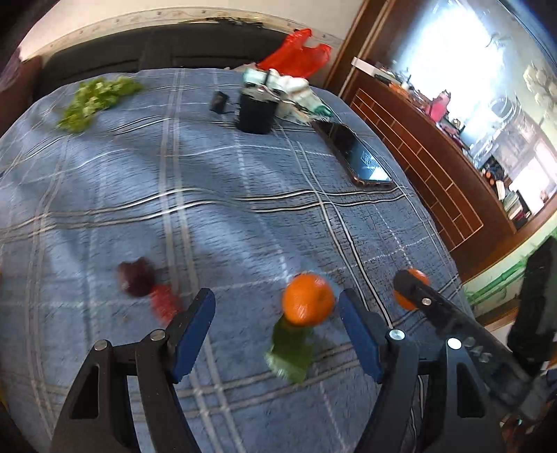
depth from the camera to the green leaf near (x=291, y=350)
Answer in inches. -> 5.1
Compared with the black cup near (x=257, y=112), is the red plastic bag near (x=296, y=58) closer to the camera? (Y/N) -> N
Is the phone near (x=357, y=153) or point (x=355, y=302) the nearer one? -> point (x=355, y=302)
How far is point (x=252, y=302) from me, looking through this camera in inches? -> 5.9
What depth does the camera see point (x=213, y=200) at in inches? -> 6.8
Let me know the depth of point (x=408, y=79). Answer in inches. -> 30.7
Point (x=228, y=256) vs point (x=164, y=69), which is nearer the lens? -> point (x=228, y=256)
